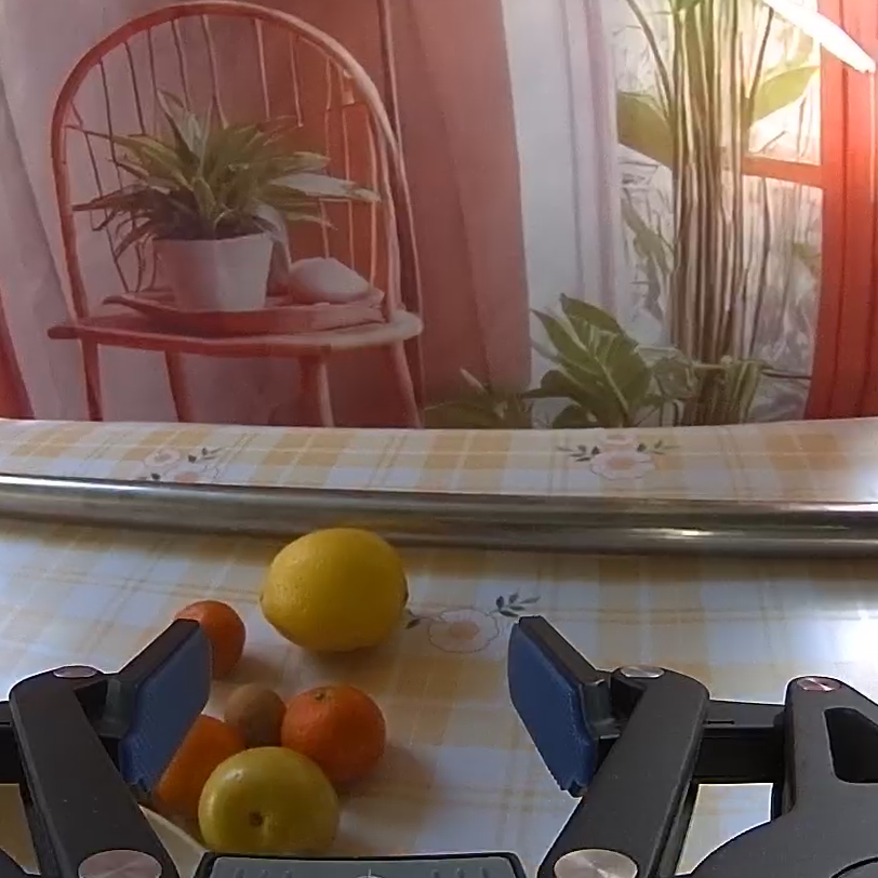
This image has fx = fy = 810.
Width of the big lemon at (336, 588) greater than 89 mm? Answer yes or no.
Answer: no
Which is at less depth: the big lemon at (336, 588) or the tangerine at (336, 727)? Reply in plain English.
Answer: From the camera's viewpoint, the closer of the big lemon at (336, 588) and the tangerine at (336, 727) is the tangerine.
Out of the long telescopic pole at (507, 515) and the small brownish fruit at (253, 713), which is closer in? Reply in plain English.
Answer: Comparing the long telescopic pole at (507, 515) and the small brownish fruit at (253, 713), the smaller distance from the camera belongs to the small brownish fruit.
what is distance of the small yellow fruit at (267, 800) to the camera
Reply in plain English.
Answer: From the viewpoint of this photo, the small yellow fruit at (267, 800) is 232 mm away.
